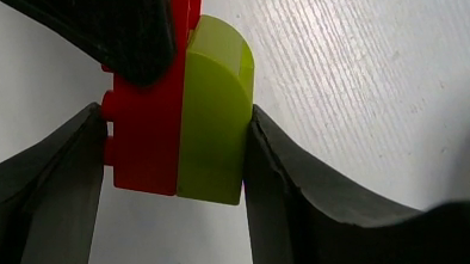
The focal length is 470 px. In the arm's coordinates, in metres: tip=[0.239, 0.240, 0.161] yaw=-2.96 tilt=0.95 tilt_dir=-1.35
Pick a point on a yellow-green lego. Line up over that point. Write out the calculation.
Yellow-green lego: pixel (220, 71)
Spot straight below the gripper: (175, 115)
Error right in the picture: about 0.014 m
Error up in the picture: about 0.013 m
Picture right, in the arm's axes = (cos(yaw), sin(yaw)) = (cos(-2.96), sin(-2.96)) = (-0.984, -0.181)
Picture up, in the arm's axes = (-sin(yaw), cos(yaw)) = (0.181, -0.984)
Move = error right * picture right + error up * picture up = 0.014 * (-0.984, -0.181) + 0.013 * (0.181, -0.984) = (-0.011, -0.015) m
New position = tip + move = (0.239, 0.240) + (-0.011, -0.015) = (0.228, 0.225) m
Distance to move = sqrt((-0.011)^2 + (-0.015)^2) = 0.019 m
Lined up before the move (within 0.02 m)? 0.019 < 0.02, so yes
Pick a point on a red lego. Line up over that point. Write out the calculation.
Red lego: pixel (144, 115)
Spot straight below the gripper: (175, 115)
Error right in the picture: about -0.007 m
Error up in the picture: about 0.001 m
Picture right, in the arm's axes = (cos(yaw), sin(yaw)) = (cos(-2.96), sin(-2.96)) = (-0.984, -0.181)
Picture up, in the arm's axes = (-sin(yaw), cos(yaw)) = (0.181, -0.984)
Move = error right * picture right + error up * picture up = -0.007 * (-0.984, -0.181) + 0.001 * (0.181, -0.984) = (0.007, 0.000) m
New position = tip + move = (0.239, 0.240) + (0.007, 0.000) = (0.246, 0.240) m
Distance to move = sqrt(0.007^2 + 0.000^2) = 0.007 m
Lined up before the move (within 0.02 m)? 0.007 < 0.02, so yes
